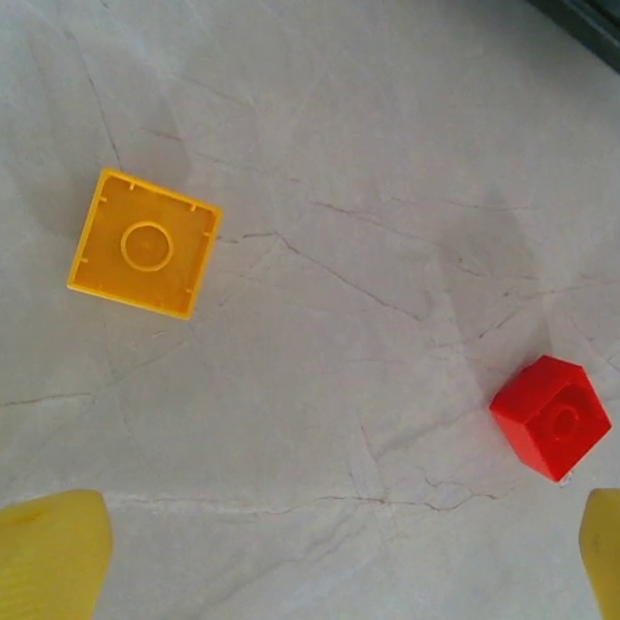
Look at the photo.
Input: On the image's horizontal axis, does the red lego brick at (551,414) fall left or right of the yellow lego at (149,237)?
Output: right
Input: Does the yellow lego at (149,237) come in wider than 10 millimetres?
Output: Yes.
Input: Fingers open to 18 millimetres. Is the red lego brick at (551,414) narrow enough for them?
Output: No.
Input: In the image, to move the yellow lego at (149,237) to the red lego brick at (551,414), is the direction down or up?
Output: down
